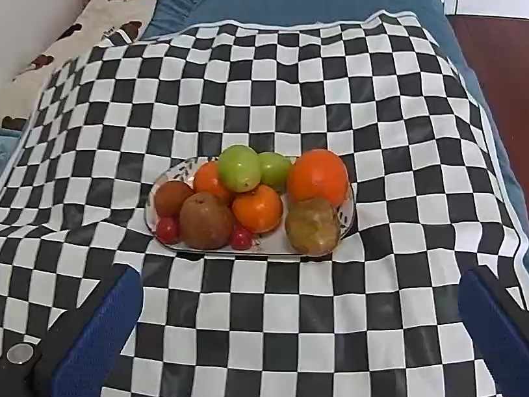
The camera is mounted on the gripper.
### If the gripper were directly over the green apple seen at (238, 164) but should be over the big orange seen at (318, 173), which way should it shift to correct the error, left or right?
right

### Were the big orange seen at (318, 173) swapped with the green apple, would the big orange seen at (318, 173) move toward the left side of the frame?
yes

